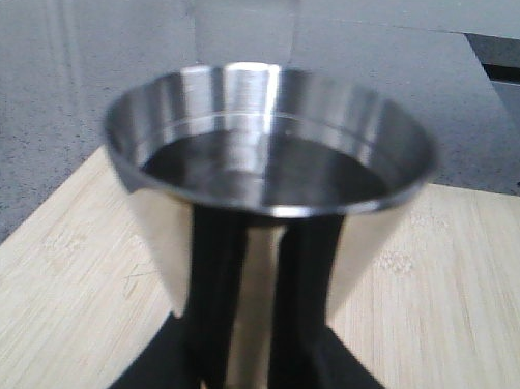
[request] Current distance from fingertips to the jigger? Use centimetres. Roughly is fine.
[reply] About 4 cm.
